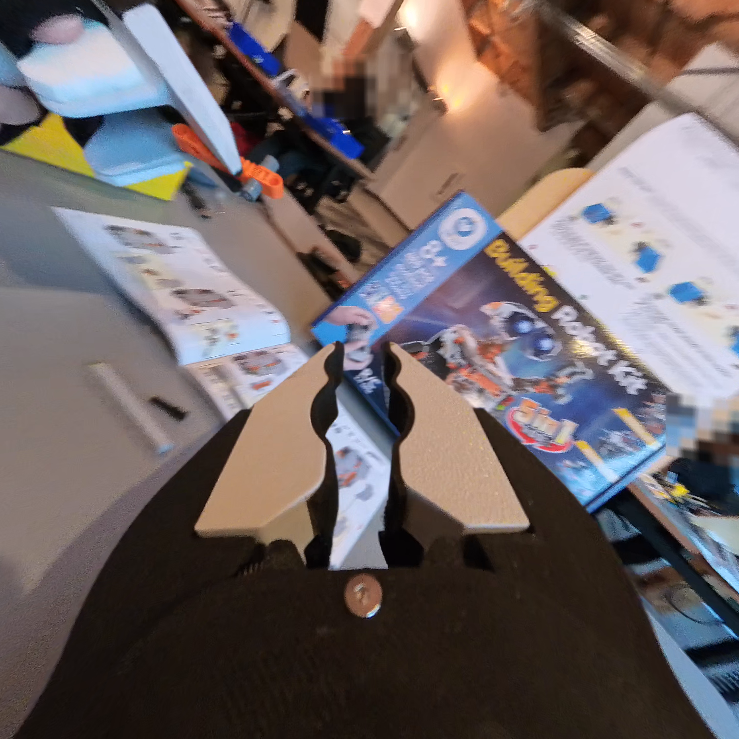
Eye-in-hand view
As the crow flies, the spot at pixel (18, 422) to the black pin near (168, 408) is 6.7 cm.
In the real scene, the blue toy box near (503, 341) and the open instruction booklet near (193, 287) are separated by 30.5 cm, point to point.
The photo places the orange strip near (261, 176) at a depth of 15.4 cm.
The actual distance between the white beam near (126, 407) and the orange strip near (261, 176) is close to 15.4 cm.
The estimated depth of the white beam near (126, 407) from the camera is 19.3 cm.
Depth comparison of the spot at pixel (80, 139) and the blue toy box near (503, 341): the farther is the blue toy box near (503, 341).
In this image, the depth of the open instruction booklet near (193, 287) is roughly 30.2 cm.
